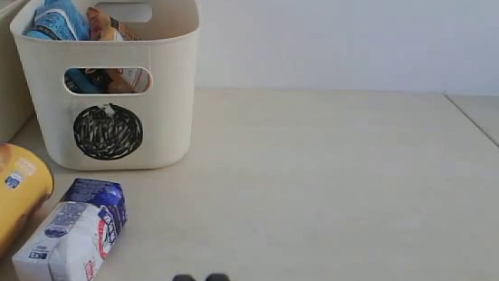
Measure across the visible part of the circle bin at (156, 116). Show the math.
Physical span ≈ 15.8 cm
Edges: (26, 78), (194, 78)
Span in the image = 194 − 26 = 168 px
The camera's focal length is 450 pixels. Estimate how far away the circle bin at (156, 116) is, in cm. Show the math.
Distance = focal length × physical span / span in the image = 450 × 15.8 / 168 = 42.3 cm
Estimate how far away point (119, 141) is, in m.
0.454
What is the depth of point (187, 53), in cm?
41.8
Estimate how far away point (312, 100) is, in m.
0.643
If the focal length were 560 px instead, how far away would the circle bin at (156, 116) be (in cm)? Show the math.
Distance = focal length × physical span / span in the image = 560 × 15.8 / 168 = 52.7 cm
